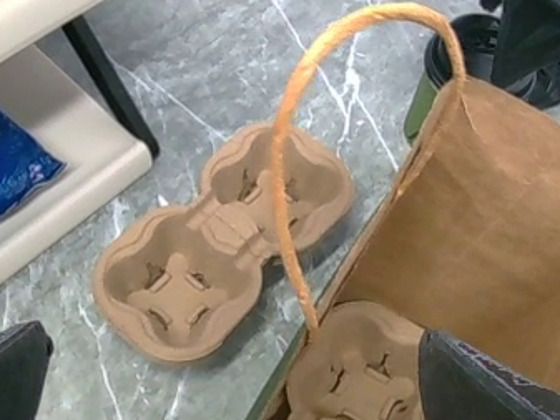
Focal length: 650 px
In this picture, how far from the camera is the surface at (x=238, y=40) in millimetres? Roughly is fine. 649 mm
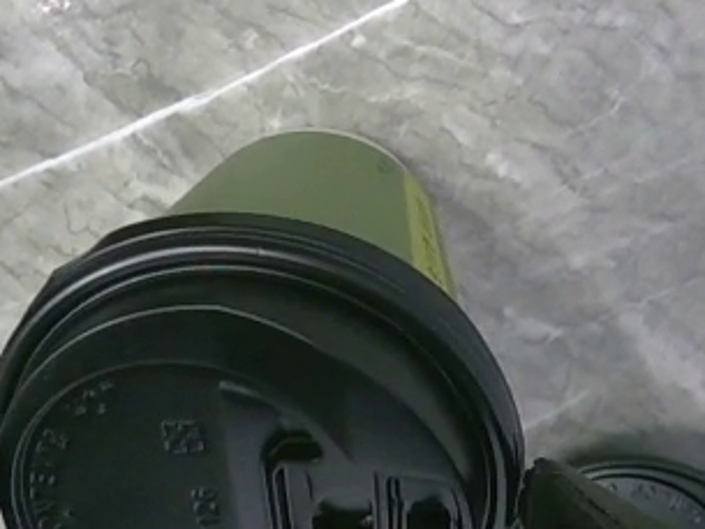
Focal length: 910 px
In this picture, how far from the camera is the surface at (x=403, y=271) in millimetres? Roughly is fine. 135 mm
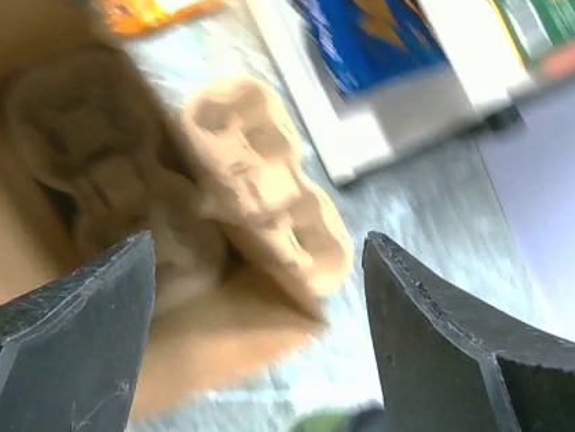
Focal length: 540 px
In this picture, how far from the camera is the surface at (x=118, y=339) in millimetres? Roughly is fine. 114 mm
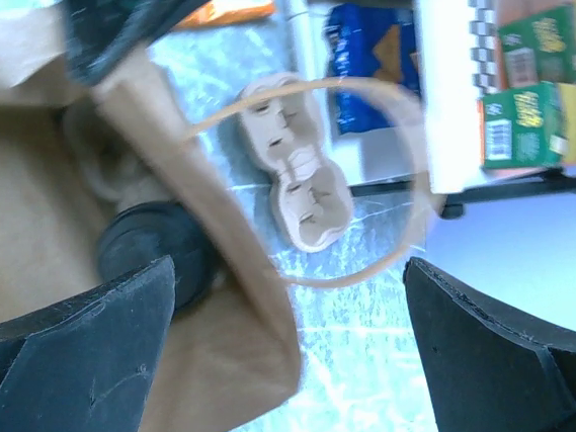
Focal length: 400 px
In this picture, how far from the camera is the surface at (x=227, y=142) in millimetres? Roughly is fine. 489 mm
